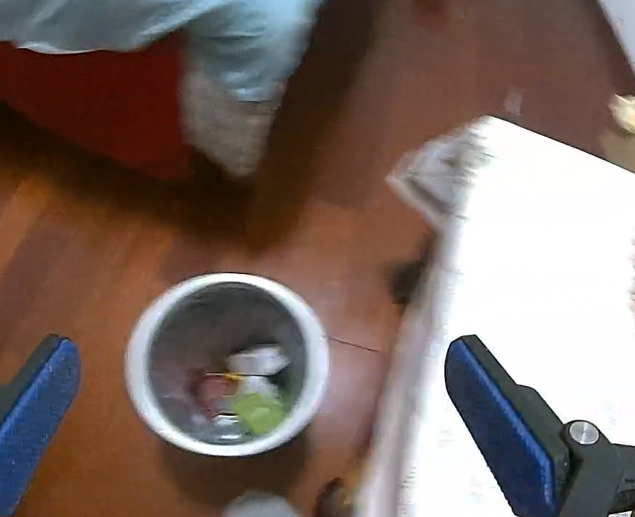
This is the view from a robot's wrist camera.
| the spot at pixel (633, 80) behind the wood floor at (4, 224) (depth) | 484 mm |
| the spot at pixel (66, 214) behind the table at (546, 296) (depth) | 509 mm |
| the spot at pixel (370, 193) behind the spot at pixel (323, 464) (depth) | 293 mm |
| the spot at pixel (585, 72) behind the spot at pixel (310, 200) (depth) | 403 mm |
